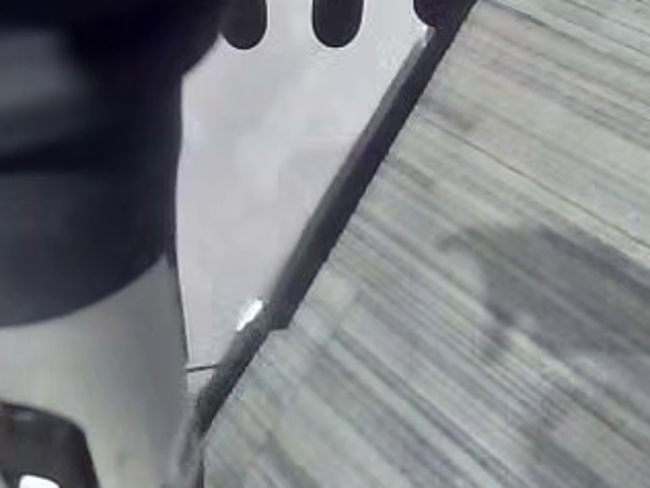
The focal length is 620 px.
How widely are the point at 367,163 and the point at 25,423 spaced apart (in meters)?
0.64

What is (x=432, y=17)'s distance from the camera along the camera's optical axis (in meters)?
0.18

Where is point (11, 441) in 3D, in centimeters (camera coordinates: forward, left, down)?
(7.1, 3.7, 2.3)

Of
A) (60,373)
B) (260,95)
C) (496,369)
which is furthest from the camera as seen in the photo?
(496,369)

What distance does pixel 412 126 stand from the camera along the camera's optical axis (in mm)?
704

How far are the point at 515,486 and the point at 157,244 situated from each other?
0.62 meters

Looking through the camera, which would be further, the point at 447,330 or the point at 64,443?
the point at 447,330

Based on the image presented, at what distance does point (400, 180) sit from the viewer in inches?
27.74

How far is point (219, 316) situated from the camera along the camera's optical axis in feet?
2.10

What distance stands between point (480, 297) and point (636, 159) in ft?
0.63

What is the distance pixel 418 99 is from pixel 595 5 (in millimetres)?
193

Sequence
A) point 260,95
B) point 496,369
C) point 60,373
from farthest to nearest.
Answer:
point 496,369
point 260,95
point 60,373

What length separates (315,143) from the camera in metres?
0.60

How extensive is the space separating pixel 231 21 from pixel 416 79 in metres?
0.54

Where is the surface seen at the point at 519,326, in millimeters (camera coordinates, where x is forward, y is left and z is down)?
(632, -185, 77)

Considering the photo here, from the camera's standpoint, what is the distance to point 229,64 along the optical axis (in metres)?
0.45

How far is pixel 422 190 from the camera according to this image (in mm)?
692

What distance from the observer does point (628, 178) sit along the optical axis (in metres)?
0.60

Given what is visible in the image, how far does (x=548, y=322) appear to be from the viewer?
0.62 m

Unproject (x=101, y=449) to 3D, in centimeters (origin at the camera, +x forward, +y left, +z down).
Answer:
(7.7, 2.8, 2.5)

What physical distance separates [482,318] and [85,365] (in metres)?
0.61

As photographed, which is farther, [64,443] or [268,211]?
[268,211]
